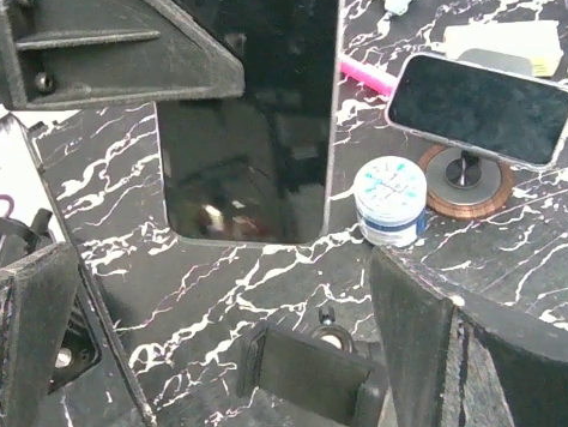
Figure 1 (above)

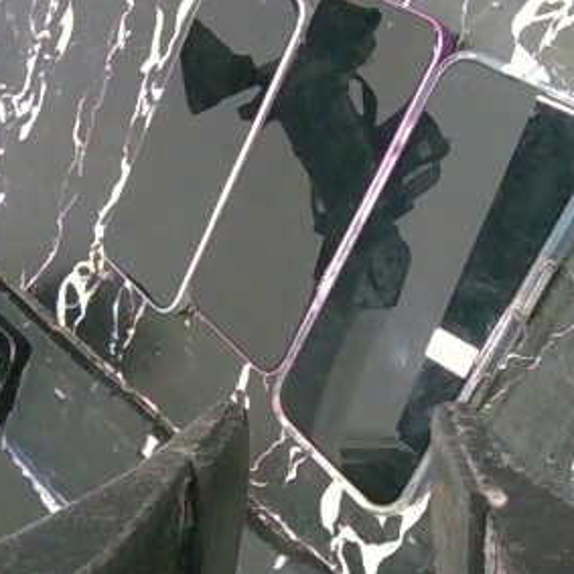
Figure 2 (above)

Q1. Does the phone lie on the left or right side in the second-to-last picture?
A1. right

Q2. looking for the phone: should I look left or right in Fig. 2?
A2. right

